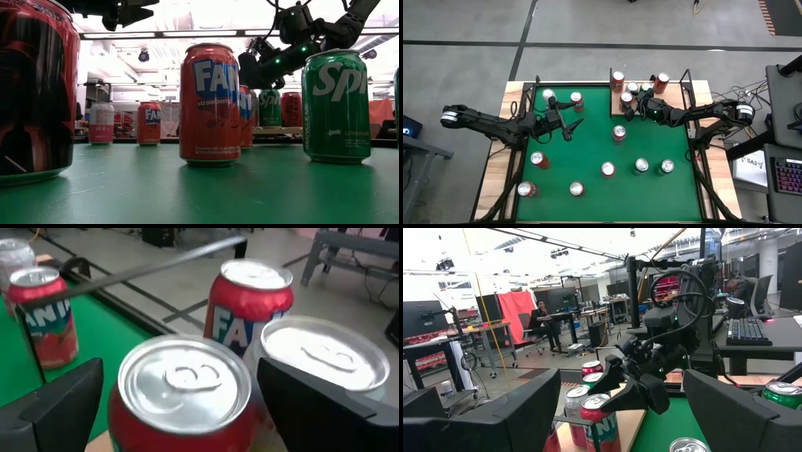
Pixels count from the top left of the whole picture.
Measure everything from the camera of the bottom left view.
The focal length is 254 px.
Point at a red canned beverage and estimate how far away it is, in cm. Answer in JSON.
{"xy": [182, 403], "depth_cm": 8.7}
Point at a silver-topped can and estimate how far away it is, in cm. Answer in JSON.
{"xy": [324, 364], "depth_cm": 11.0}
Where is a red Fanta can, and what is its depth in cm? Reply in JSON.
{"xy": [246, 305], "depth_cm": 18.1}
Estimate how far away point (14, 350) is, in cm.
36.8
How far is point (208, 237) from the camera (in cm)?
324.3
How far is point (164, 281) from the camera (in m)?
2.379
